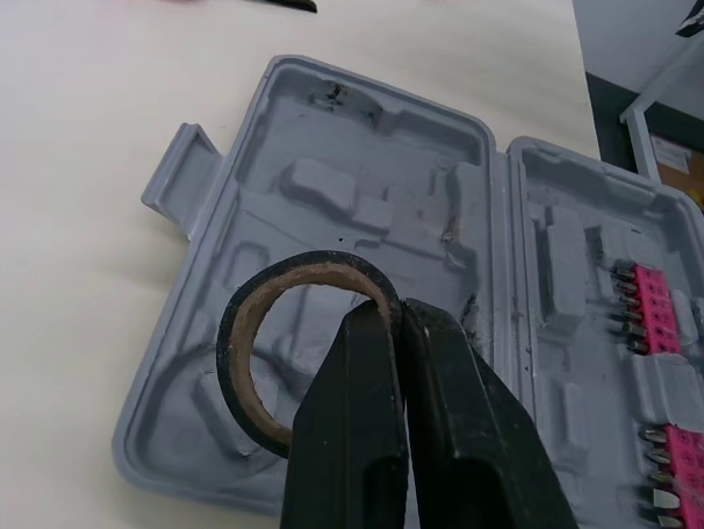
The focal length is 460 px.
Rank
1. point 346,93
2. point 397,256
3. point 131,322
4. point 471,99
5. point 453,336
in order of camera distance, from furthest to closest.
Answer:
point 471,99 > point 346,93 > point 397,256 > point 131,322 > point 453,336

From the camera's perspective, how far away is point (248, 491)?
0.418ft

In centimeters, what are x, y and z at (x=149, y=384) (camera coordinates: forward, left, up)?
(13.4, 6.0, -3.5)

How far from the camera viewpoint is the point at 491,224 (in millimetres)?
204

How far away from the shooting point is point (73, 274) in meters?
0.164

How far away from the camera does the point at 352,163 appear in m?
0.223

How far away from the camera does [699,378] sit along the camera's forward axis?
0.701 ft

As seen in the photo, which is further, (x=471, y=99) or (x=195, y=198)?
(x=471, y=99)

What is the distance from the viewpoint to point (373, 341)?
7.5 cm

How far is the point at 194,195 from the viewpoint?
0.164m

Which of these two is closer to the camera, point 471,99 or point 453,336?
point 453,336

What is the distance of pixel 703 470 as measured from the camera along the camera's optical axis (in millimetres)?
173

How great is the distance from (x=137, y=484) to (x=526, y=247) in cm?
17.0

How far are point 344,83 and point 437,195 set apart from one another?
0.073m

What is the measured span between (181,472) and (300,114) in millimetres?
170

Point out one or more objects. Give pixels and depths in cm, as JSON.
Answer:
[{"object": "thin black tape roll", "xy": [244, 345], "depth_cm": 8.7}]

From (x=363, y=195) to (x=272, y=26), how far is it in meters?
0.139

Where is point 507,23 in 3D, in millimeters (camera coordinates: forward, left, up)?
(356, -120, 187)
